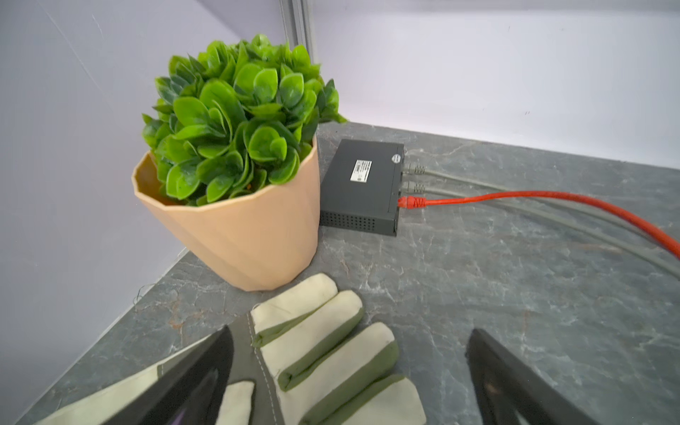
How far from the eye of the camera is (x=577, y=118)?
1.226 feet

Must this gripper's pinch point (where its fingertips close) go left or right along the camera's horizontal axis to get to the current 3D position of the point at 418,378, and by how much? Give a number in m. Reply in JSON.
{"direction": "right", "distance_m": 0.057}

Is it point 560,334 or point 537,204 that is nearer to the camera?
point 560,334

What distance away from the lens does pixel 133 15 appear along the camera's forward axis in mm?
228

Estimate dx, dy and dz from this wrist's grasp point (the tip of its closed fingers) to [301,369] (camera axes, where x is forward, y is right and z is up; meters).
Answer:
(0.087, -0.032, -0.063)

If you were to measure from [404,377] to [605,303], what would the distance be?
197 millimetres

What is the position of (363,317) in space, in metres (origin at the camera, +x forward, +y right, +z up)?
(0.216, 0.018, -0.092)

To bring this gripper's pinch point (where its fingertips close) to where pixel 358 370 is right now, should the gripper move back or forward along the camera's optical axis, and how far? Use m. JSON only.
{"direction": "forward", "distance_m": 0.082}

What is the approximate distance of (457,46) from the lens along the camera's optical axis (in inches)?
14.93

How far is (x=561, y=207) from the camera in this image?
298mm

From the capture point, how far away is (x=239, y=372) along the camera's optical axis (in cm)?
18.5

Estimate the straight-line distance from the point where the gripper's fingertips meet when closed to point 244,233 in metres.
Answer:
0.103

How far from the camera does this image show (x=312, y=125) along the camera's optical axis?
18.0cm

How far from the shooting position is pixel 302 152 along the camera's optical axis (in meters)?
0.176

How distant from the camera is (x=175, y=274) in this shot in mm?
259

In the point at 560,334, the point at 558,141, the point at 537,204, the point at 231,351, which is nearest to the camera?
the point at 231,351

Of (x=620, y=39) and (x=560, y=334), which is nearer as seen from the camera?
(x=560, y=334)

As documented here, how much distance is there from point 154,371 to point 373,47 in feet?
1.625

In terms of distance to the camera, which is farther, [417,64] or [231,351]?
[417,64]

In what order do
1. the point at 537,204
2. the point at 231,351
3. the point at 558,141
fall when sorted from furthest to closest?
the point at 558,141 > the point at 537,204 > the point at 231,351

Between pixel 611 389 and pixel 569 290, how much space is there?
0.074 m

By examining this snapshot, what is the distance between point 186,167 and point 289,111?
73 millimetres

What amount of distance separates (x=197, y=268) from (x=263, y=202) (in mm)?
167

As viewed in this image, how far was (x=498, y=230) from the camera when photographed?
278 millimetres

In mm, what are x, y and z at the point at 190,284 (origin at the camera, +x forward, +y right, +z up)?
(249, -160, -74)

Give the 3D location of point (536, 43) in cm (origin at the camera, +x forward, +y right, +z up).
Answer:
(34.5, 27.6, 22.3)

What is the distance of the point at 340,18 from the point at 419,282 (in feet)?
1.397
